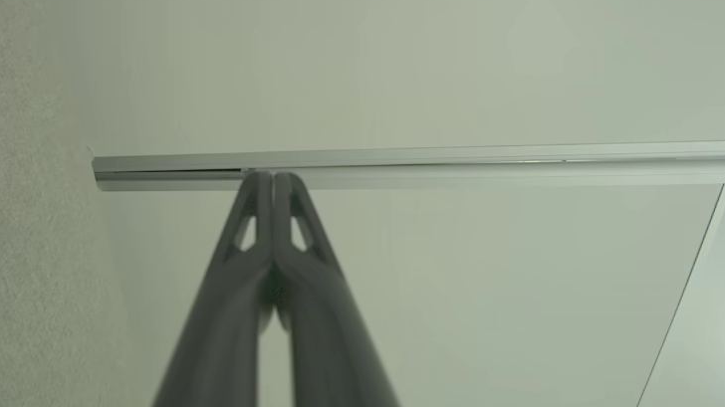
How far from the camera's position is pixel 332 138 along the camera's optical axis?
0.749m

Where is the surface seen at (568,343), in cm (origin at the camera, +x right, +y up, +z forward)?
(37.2, -25.3, 98.8)

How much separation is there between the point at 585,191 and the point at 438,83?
0.305 meters

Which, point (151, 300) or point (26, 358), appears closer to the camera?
point (26, 358)

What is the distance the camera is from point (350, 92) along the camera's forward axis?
71.1 centimetres

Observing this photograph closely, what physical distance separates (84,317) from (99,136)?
0.417 metres

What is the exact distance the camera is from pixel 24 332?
0.270m

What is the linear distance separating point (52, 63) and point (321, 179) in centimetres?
48.9

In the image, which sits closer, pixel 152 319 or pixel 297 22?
pixel 297 22

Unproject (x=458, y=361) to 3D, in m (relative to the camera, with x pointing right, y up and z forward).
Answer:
(0.178, -0.295, 0.996)

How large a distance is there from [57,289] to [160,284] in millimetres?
564

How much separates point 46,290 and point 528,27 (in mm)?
653

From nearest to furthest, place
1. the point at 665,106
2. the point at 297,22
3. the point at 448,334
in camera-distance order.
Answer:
the point at 297,22 → the point at 665,106 → the point at 448,334

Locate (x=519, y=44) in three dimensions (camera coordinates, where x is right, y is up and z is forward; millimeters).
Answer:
(217, 223, 698)

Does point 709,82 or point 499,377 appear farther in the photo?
point 499,377

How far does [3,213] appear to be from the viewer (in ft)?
0.819

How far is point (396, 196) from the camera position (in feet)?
2.663

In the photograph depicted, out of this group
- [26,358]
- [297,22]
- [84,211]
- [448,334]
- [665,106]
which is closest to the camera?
[26,358]

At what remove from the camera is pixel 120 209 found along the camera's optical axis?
767mm

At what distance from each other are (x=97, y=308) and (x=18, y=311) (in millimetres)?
134

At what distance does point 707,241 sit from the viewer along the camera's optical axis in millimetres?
895

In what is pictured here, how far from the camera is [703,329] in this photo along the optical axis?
994 millimetres

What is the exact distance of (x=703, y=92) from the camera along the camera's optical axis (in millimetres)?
756
